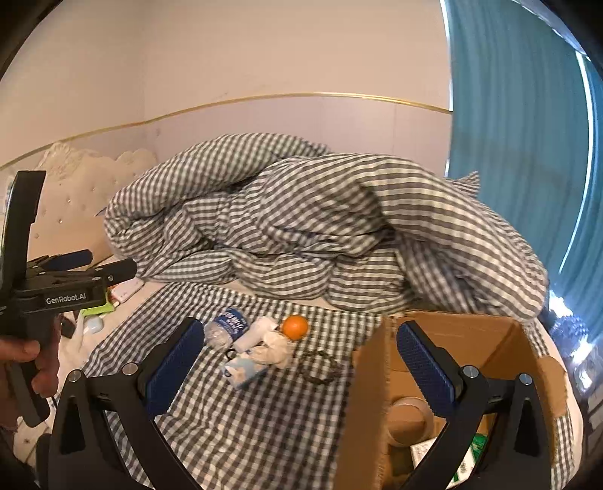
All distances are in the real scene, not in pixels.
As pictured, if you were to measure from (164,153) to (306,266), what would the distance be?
61.55 inches

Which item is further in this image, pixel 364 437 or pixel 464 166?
pixel 464 166

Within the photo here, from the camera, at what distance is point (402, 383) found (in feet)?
1.11

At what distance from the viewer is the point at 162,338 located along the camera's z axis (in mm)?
430

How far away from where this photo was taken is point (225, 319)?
0.43 metres

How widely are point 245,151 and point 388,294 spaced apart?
0.47 meters

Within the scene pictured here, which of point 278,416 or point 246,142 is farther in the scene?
point 246,142

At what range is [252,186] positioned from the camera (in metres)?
0.55

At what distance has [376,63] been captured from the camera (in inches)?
34.84

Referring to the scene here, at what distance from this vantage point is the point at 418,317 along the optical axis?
30.1cm

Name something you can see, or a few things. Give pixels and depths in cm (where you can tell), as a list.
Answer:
- tissue pack (243,371): 35.6 cm
- crushed water bottle (226,328)
- dark ring-shaped band (320,366)
- tape roll (409,418): 27.6 cm
- crumpled cloth (275,349): 38.4 cm
- white roll (254,332): 43.4 cm

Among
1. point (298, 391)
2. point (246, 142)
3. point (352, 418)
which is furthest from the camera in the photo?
point (246, 142)

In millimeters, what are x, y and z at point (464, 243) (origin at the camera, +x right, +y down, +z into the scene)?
(245, -14, 290)

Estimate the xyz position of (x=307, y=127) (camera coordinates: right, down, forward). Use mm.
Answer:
(34, -695, 1157)

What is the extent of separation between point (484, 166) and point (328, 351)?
1427 mm

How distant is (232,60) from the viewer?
1003 mm

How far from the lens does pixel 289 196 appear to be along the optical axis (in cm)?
45.9

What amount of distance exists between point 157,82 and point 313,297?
5.998 feet
